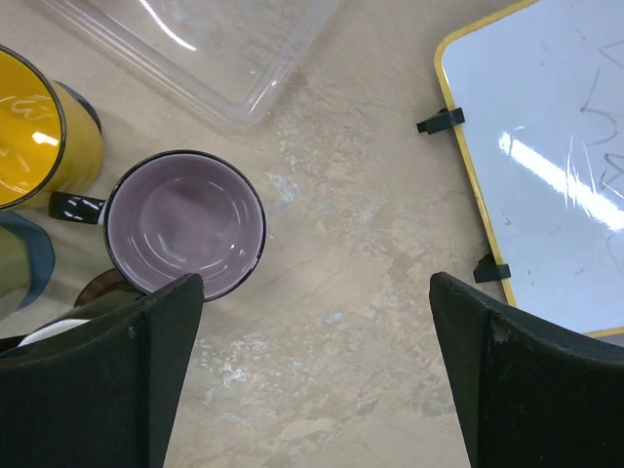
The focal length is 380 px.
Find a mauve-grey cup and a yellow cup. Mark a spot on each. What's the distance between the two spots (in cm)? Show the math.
Mauve-grey cup: pixel (185, 214), depth ≈ 29.8 cm
Yellow cup: pixel (51, 136), depth ≈ 27.5 cm
Gap in the image plane ≈ 10.6 cm
Depth gap = 29.8 − 27.5 = 2.3 cm
Total distance = √(gap in the image plane² + depth gap²) = √(10.6² + 2.3²) = 10.8 cm
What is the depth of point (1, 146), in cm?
26.9
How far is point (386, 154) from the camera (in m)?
0.345
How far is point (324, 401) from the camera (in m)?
0.355
